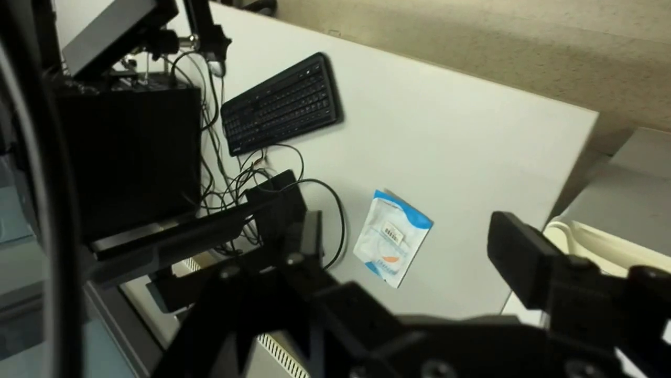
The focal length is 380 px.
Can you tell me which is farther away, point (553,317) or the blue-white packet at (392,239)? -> blue-white packet at (392,239)
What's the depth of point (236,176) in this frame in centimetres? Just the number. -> 117.1
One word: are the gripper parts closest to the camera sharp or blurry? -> Blurry
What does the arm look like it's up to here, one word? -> Grasping
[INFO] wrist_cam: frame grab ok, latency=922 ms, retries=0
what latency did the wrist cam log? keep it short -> 922 ms
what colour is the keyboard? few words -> Black
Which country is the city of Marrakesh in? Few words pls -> Morocco
